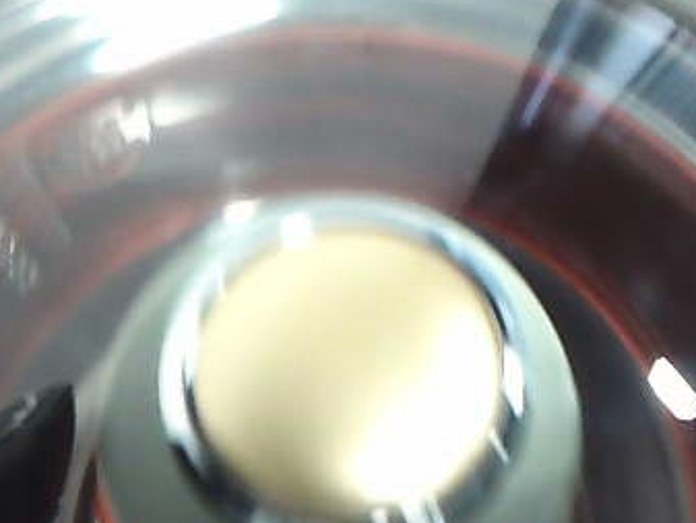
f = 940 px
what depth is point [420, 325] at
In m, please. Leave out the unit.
0.126
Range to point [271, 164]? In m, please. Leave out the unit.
0.228
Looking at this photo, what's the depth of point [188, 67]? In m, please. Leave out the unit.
0.213
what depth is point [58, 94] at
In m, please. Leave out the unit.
0.203
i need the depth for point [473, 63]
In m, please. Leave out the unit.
0.220
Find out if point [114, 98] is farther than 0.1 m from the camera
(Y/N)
Y
